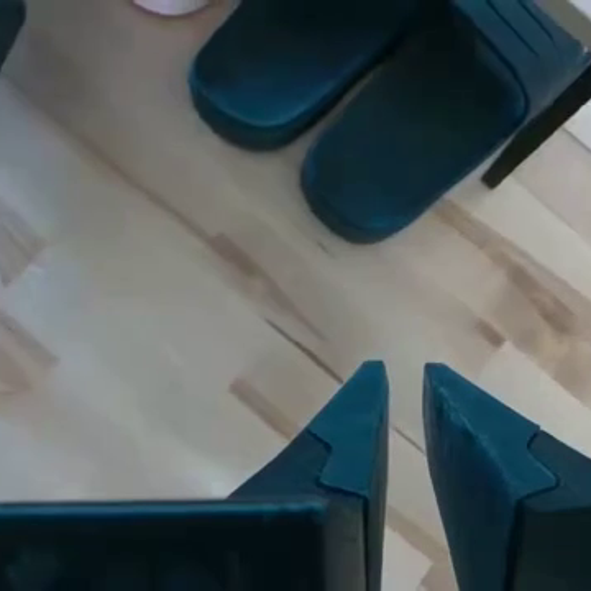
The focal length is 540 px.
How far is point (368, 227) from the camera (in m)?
0.303
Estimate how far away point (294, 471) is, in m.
0.063
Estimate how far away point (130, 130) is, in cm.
31.8
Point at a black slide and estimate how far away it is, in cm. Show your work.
Location: (488, 63)
Endpoints: (388, 64), (479, 163)
Size in pixels = sqrt((479 - 388)**2 + (163 - 64)**2) = 134 px
Actual size ~ 8.1 cm
Depth = focal length * actual size / size in pixels = 540 * 8.1 / 134 = 32.6 cm
